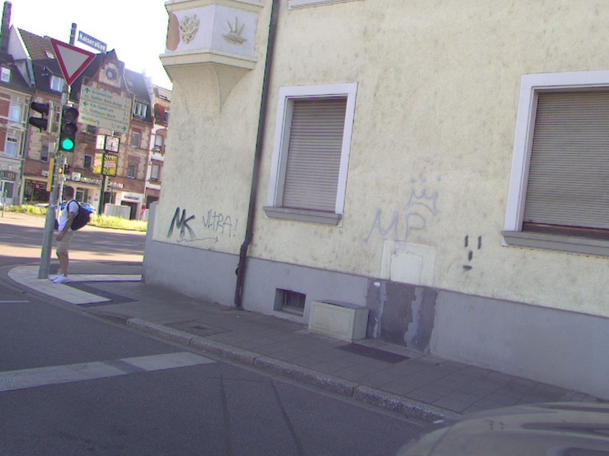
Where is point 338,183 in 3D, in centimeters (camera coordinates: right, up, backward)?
(53, 64, -827)

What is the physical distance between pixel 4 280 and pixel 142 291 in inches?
94.3

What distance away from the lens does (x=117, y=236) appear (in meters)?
28.2

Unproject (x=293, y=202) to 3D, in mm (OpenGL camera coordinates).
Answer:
(-155, 389, -8967)

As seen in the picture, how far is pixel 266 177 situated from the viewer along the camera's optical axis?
9150mm

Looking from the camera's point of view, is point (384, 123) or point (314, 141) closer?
point (384, 123)

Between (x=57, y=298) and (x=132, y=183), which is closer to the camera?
(x=57, y=298)

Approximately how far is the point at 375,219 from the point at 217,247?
3.26 metres

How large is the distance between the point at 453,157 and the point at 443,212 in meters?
0.72

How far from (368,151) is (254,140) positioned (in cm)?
231

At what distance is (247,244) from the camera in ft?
30.0

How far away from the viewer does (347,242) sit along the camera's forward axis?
8.05 m

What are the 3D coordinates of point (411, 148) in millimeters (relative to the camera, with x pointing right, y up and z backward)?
(1499, 1068, -7494)

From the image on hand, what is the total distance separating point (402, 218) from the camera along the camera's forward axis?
24.6 feet

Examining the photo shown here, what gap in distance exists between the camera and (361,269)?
7.89 metres

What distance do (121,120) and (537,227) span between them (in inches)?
337

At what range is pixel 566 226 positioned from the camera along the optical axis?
20.7 feet

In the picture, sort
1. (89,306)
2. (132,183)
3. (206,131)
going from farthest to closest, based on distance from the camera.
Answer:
(132,183)
(206,131)
(89,306)

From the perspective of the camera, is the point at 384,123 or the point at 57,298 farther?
the point at 57,298

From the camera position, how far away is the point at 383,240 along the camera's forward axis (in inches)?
302

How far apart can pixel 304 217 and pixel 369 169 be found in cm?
128

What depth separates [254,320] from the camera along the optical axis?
8325mm

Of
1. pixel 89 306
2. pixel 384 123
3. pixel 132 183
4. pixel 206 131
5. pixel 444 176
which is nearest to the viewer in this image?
pixel 444 176
